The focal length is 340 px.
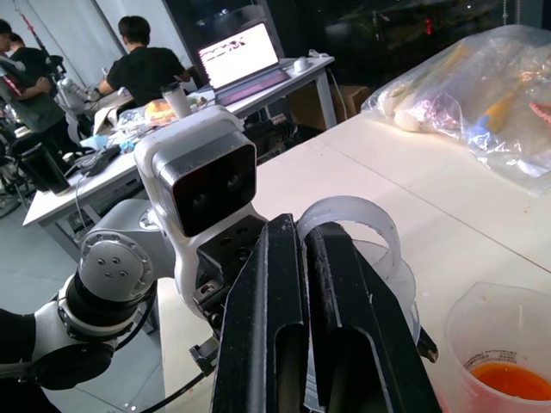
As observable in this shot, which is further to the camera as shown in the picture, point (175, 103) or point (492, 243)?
point (175, 103)

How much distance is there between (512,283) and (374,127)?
17.01 inches

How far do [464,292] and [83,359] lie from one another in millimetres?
353

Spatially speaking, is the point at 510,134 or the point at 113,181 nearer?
the point at 510,134

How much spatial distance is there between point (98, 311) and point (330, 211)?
0.778 ft

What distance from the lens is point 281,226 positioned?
83mm

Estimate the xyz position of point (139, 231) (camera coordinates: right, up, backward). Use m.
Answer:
(-0.087, -0.018, -0.227)

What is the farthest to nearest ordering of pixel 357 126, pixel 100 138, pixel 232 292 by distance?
pixel 100 138 → pixel 357 126 → pixel 232 292

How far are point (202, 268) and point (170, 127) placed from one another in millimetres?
79

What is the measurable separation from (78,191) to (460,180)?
4.064 ft

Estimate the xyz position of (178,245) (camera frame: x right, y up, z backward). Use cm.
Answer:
(-4.9, -2.1, -18.2)

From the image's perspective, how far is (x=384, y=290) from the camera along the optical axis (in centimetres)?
6.6

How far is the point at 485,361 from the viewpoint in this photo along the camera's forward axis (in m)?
0.27

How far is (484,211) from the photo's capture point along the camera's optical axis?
414 mm

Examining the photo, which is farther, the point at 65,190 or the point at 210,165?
the point at 65,190

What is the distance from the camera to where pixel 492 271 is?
345mm

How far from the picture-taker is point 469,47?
64.8cm

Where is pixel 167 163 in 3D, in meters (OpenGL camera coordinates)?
(-0.041, 0.017, -0.136)

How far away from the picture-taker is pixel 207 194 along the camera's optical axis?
5.90 inches

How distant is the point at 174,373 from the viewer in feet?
1.24

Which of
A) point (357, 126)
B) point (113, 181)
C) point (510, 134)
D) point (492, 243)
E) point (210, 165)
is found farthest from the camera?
point (113, 181)

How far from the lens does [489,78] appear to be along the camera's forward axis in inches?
22.60

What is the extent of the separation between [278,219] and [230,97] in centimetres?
152.7
